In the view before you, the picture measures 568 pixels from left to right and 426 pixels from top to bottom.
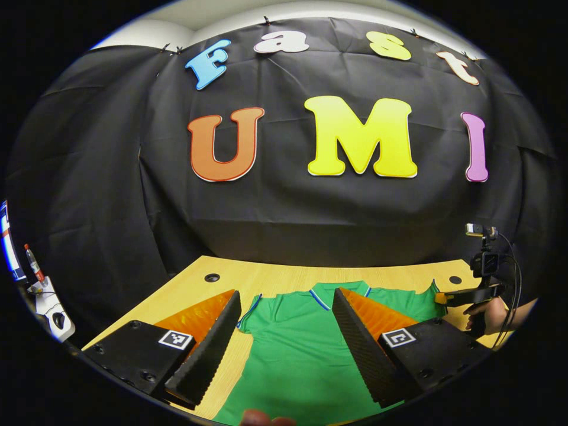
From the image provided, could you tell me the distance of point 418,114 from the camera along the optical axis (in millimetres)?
400

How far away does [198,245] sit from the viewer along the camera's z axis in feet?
2.286

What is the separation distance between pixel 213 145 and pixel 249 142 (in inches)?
5.51

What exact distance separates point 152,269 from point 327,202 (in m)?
0.763

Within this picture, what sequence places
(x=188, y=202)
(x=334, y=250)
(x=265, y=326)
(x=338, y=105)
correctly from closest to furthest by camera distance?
(x=265, y=326) < (x=338, y=105) < (x=334, y=250) < (x=188, y=202)

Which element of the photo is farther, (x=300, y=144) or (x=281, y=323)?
(x=300, y=144)

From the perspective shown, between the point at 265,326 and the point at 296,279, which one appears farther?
the point at 296,279

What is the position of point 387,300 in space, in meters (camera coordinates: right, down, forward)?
(0.256, 0.247, 0.372)

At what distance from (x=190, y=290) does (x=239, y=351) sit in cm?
27.9

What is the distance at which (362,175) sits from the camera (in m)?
0.494

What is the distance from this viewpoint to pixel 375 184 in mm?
490

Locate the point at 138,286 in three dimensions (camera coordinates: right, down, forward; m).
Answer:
(-0.616, 0.344, 0.557)

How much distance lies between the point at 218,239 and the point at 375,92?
78.5cm

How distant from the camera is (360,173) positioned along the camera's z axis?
0.492 meters

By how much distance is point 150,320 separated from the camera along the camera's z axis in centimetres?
30.3

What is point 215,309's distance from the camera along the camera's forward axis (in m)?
0.106

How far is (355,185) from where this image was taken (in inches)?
19.85

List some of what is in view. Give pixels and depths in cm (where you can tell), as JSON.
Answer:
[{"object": "pen", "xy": [34, 264]}, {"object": "green polo shirt", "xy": [297, 349], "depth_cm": 27.0}, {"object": "wooden table", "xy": [267, 278], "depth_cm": 55.2}]
